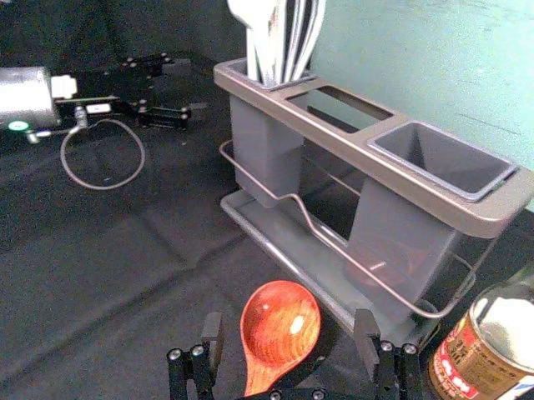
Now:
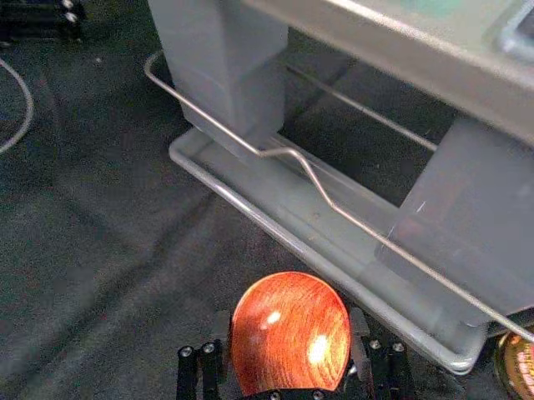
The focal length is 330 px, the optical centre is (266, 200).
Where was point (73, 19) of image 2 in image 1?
[185, 117]
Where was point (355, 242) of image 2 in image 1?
[337, 277]
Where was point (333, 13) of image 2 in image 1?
[311, 128]
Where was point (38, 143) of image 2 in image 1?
[136, 187]
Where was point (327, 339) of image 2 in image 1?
[304, 326]
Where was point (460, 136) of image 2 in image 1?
[366, 185]
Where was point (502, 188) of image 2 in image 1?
[386, 212]
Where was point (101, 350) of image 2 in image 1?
[153, 316]
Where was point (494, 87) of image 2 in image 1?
[364, 160]
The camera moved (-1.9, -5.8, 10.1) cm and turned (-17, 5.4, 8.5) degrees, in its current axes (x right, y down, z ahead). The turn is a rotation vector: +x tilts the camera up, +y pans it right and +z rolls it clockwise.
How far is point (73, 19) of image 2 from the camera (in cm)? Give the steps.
Match in image 1: (185, 117)
Lens distortion: small
With the camera's turn undone = (185, 117) rotated by (17, -5.4, -8.5) degrees = (117, 15)
Disparity in x = 117 − 73 = 44 px
Pixels from centre = 117 − 266 = -149 px
Depth = (focal length × move right − pixels from centre × move ahead) ÷ disparity = (330 × (-1.9) − (-149) × 10.1) ÷ 44 = (-627 − (-1504.9)) ÷ 44 = 877.9 ÷ 44 = 20.0 cm
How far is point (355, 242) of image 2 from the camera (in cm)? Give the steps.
Match in image 1: (337, 277)
Lens distortion: small
With the camera's turn undone = (337, 277) rotated by (17, -5.4, -8.5) degrees = (307, 169)
Disparity in y = 169 − 242 = -73 px
Pixels from centre = 169 − 200 = -31 px
Depth = (focal length × move down − pixels from centre × move ahead) ÷ disparity = (330 × (-5.8) − (-31) × 10.1) ÷ (-73) = (-1914 − (-313.1)) ÷ (-73) = -1600.9 ÷ (-73) = 21.9 cm
